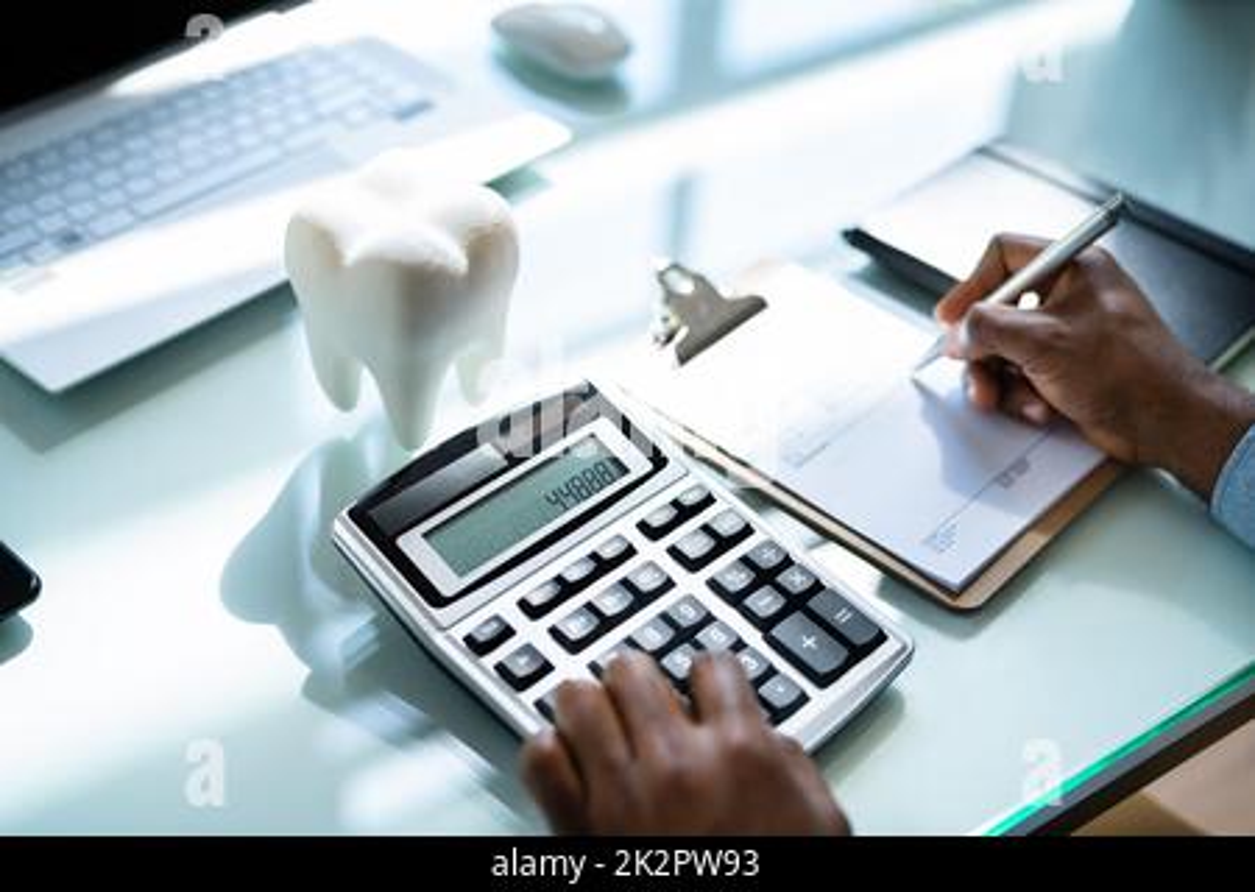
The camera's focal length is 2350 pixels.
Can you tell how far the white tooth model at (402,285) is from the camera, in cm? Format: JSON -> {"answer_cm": 76.2}
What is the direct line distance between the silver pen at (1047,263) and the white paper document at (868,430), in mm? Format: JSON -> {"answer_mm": 95}
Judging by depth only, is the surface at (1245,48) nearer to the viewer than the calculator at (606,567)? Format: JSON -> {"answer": false}
